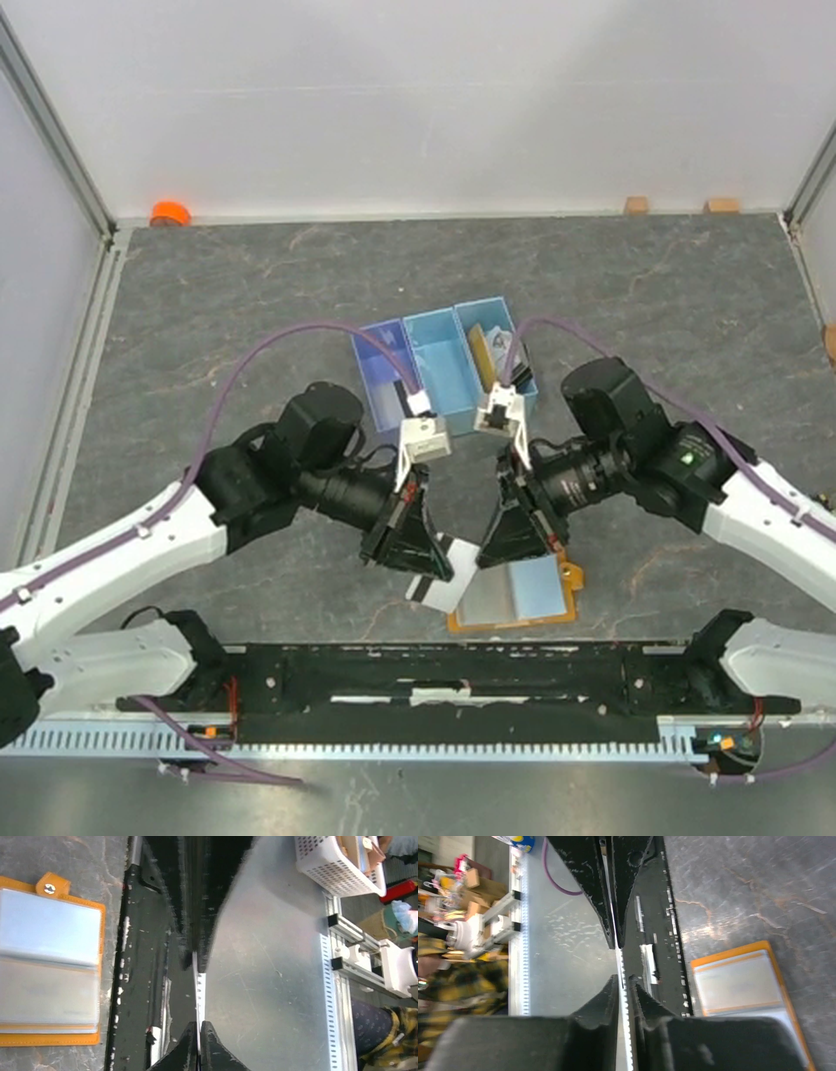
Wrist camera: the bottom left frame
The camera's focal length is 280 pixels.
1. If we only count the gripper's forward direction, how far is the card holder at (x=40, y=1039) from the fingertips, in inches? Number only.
2.1
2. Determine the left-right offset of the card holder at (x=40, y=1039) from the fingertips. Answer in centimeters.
left 15.1
